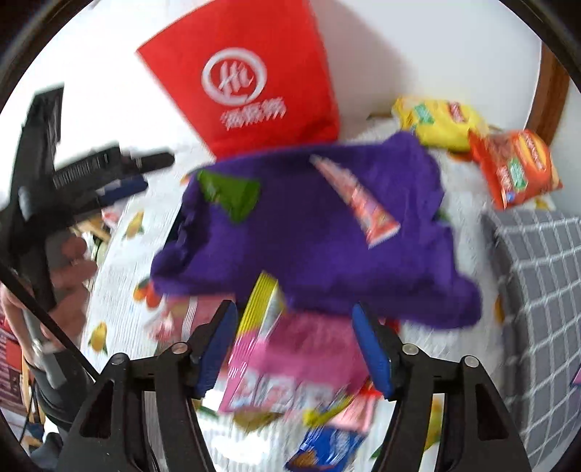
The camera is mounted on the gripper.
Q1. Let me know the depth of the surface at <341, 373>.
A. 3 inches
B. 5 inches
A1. B

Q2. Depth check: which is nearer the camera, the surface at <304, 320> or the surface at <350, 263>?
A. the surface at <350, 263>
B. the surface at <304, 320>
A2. B

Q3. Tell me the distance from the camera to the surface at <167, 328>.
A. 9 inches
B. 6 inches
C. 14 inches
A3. A

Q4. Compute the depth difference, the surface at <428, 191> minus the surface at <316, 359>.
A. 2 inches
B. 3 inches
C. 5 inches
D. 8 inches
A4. B

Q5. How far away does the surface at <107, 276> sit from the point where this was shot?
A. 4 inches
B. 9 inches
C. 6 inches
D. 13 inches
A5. D

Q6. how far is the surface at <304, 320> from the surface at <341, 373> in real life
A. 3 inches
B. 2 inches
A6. B

